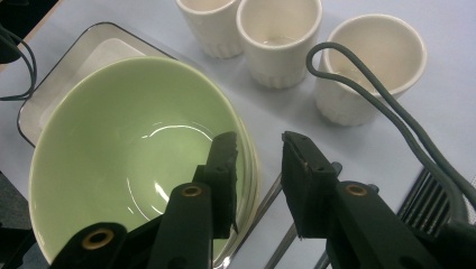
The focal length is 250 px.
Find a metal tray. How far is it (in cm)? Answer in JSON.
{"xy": [106, 44], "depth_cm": 28.3}
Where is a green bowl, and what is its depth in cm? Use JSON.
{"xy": [137, 120], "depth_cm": 17.3}
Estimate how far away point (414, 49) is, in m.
0.16
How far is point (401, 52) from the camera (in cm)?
16.9
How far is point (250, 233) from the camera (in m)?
0.20
